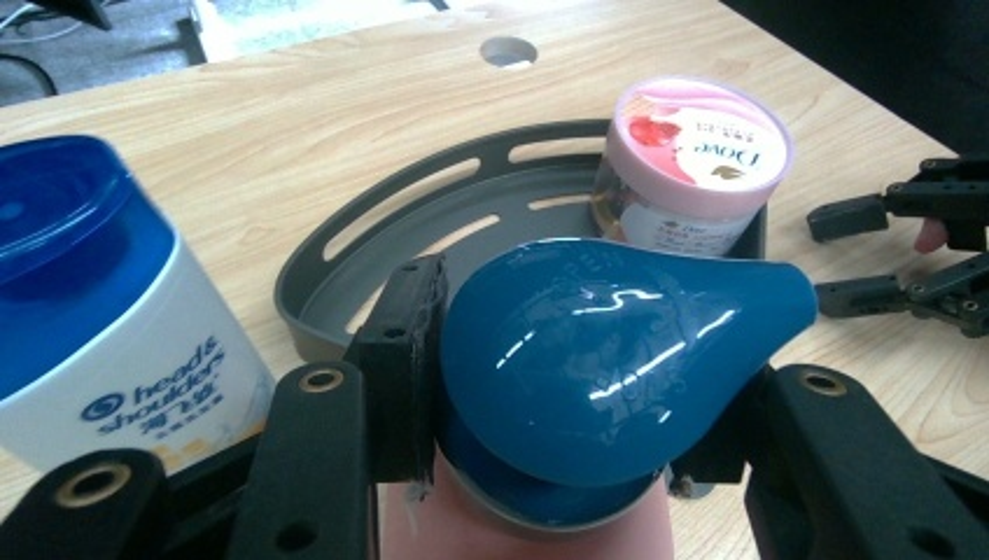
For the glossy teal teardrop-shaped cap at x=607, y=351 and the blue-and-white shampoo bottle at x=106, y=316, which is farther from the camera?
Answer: The blue-and-white shampoo bottle
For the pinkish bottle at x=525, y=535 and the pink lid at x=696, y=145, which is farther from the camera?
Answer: The pink lid
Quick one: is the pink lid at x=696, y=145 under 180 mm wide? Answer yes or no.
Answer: Yes
